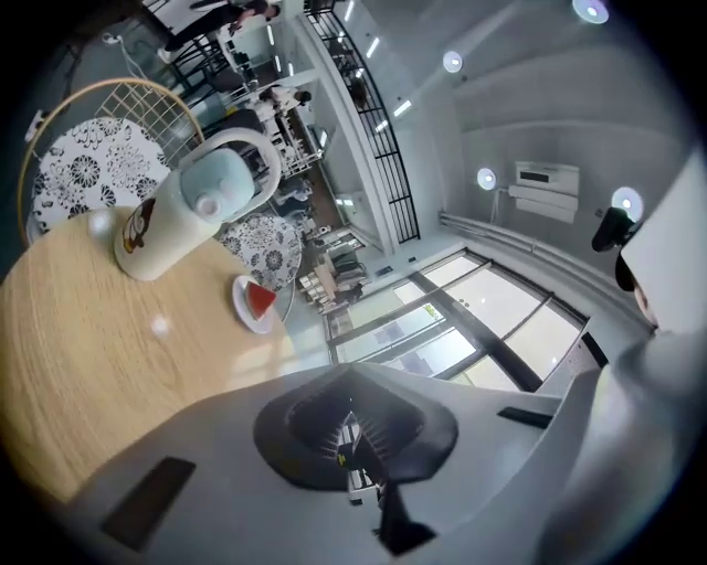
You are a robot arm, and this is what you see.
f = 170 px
Q1. What's the range from the camera to the surface at x=401, y=262 (m)? A rough figure will do. Return JSON.
A1. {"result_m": 4.2}

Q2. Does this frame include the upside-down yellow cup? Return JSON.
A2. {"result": false}

